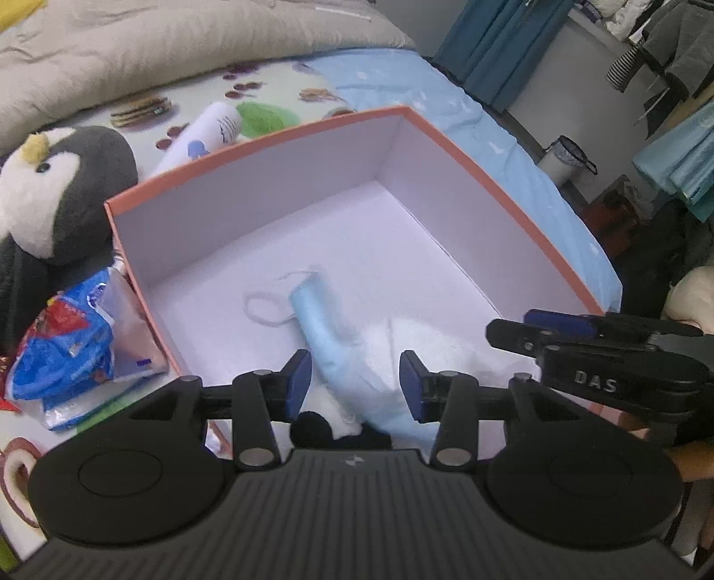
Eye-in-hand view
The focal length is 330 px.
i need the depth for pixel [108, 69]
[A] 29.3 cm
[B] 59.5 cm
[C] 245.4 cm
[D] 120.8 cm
[A] 29.3 cm
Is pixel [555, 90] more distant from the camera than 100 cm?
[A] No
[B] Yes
[B] Yes
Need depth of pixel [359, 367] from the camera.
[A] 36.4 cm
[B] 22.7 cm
[B] 22.7 cm
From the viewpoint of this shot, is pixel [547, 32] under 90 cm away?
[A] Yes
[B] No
[B] No
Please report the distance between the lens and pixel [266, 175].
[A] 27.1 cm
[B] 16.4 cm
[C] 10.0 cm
[A] 27.1 cm
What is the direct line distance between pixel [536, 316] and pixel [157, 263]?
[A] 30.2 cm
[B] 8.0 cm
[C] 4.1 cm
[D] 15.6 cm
[A] 30.2 cm
